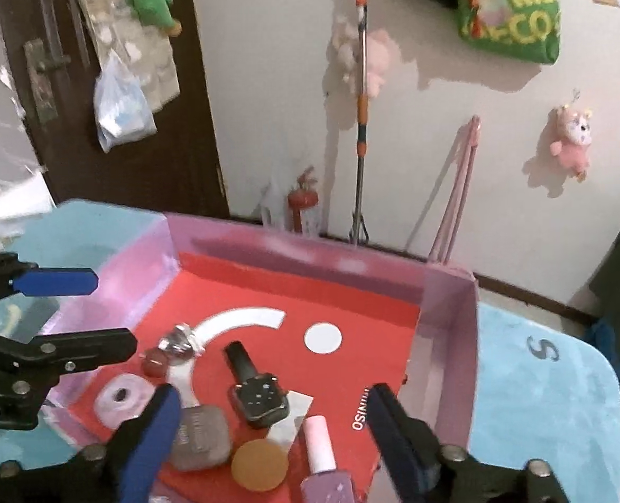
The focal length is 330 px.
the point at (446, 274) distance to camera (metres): 0.258
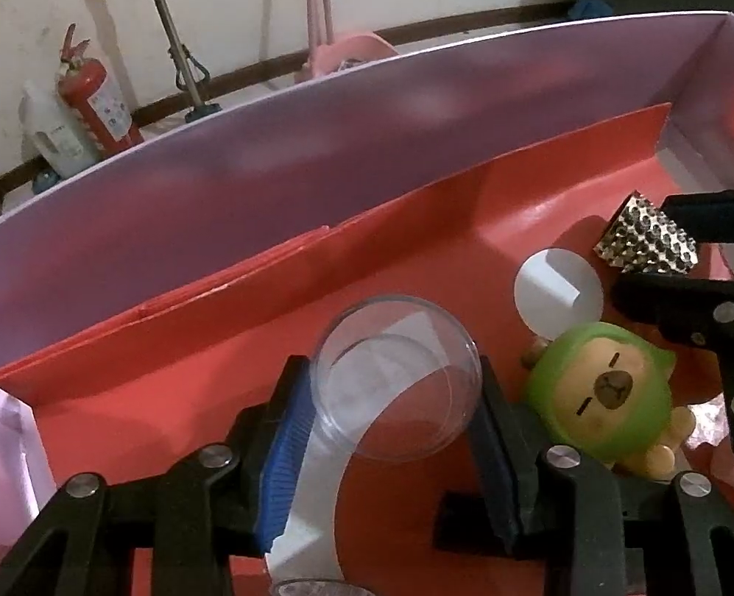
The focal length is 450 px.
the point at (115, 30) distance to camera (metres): 0.792
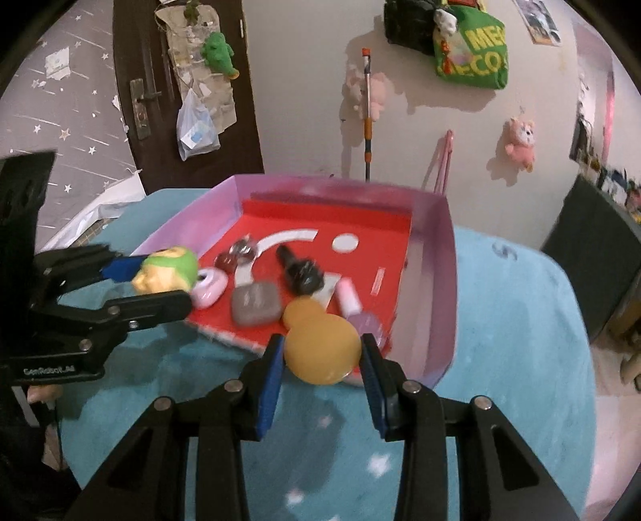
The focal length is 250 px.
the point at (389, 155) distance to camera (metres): 1.113
